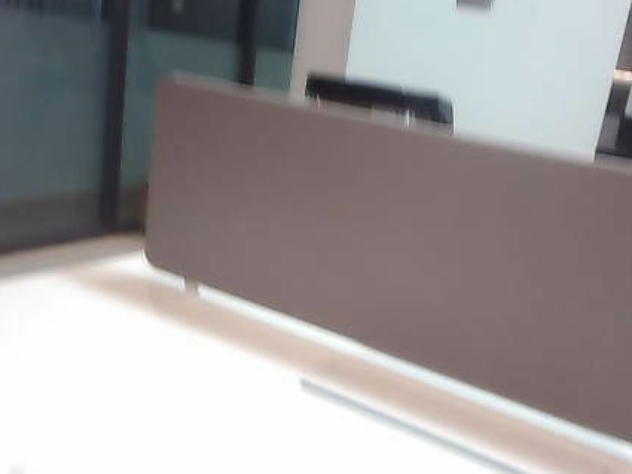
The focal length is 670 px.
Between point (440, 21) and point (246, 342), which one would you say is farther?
point (440, 21)

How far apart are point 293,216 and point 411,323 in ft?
0.75

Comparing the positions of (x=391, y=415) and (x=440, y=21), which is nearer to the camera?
(x=391, y=415)

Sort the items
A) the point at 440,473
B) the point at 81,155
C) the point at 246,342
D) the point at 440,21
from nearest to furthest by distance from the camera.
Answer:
the point at 440,473 → the point at 246,342 → the point at 440,21 → the point at 81,155

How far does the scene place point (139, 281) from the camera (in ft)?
3.79

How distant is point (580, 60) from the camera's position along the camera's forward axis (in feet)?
7.26

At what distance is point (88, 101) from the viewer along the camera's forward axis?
11.348 feet

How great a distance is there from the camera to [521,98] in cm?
223.1

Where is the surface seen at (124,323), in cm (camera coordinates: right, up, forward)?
(-26.7, -12.1, 98.0)

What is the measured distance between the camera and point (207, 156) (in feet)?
3.41

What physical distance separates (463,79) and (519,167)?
1.51 metres

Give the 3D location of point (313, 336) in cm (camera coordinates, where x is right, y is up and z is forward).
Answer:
(-0.4, -14.9, 100.9)

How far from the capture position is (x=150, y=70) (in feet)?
11.80

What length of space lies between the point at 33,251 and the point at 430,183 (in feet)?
9.57

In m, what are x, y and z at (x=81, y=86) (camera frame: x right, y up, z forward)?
(-1.119, 0.719, 3.410)

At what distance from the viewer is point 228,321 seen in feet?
3.38

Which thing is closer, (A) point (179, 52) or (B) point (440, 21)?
(B) point (440, 21)

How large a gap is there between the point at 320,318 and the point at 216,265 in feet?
0.66

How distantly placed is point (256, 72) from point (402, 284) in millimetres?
3289

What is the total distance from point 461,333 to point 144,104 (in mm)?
3075

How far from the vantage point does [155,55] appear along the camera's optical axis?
3.60 meters

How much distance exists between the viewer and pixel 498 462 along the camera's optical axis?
28.66 inches

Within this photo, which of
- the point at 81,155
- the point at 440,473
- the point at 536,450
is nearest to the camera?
the point at 440,473
